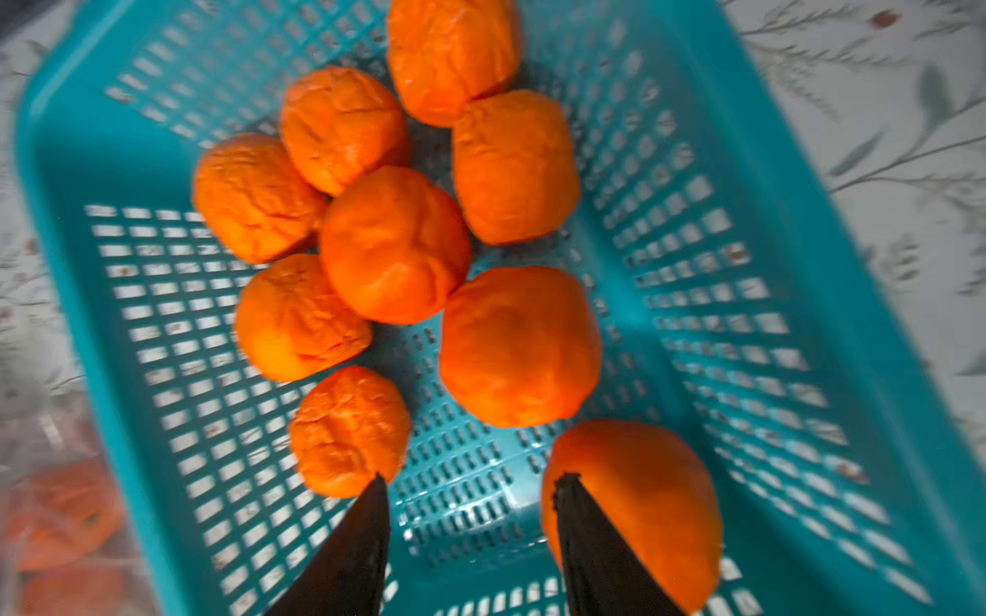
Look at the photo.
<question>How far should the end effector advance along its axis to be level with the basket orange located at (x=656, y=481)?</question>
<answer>The basket orange located at (x=656, y=481) is 1.1 in ahead.</answer>
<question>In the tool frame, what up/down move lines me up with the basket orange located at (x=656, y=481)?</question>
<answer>For the arm to point straight at the basket orange located at (x=656, y=481), its up/down shift in gripper coordinates is 1.1 in down.</answer>
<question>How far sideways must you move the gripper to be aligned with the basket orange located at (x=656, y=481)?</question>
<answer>2.7 in to the right to line up with the basket orange located at (x=656, y=481).</answer>
